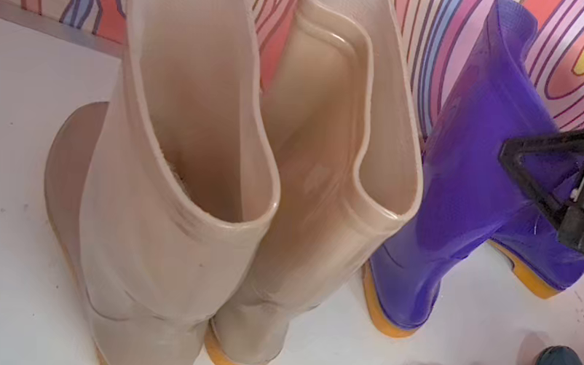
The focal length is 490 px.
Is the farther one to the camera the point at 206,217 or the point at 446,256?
the point at 446,256

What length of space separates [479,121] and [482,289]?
29.7 cm

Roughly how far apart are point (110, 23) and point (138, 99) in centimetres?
44.1

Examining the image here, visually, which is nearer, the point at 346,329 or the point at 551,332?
the point at 346,329

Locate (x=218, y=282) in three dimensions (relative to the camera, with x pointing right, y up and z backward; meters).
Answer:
(-0.029, -0.040, -0.217)

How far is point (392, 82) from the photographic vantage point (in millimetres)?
253

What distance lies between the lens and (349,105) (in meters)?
0.264

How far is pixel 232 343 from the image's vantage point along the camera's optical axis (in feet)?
1.229

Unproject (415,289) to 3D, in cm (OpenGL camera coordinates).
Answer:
(11.2, -9.0, -42.7)

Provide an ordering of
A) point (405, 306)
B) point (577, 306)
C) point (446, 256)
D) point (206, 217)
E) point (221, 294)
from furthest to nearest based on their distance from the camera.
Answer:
point (577, 306)
point (405, 306)
point (446, 256)
point (221, 294)
point (206, 217)

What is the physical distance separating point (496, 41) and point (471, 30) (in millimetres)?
268

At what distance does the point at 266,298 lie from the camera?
1.002ft

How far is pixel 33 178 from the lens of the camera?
471 mm

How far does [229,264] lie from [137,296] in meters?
0.074

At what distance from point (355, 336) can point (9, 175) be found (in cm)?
30.9

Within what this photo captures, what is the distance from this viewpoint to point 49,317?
407 mm

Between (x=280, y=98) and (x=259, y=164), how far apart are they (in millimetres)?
112

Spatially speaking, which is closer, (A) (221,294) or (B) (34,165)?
(A) (221,294)

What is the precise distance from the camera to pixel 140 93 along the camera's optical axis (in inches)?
7.49

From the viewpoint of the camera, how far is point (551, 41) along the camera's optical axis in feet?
1.859

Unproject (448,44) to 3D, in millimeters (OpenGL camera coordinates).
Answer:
(186, 152, -583)

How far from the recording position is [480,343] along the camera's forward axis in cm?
51.3

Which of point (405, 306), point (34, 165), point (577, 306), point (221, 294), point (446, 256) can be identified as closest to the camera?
point (221, 294)
